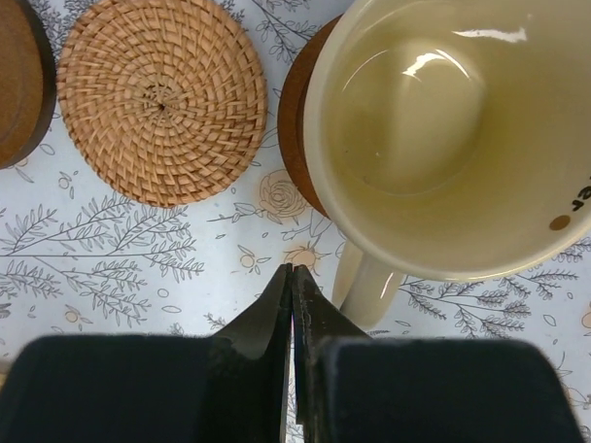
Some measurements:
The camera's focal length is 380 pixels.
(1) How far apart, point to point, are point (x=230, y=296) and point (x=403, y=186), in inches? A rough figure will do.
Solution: 5in
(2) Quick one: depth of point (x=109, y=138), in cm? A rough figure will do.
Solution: 20cm
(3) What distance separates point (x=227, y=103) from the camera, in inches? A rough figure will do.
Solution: 7in
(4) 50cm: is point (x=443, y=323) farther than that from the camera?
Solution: No
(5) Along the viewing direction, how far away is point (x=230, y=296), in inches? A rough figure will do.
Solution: 9in
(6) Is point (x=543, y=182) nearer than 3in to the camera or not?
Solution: No
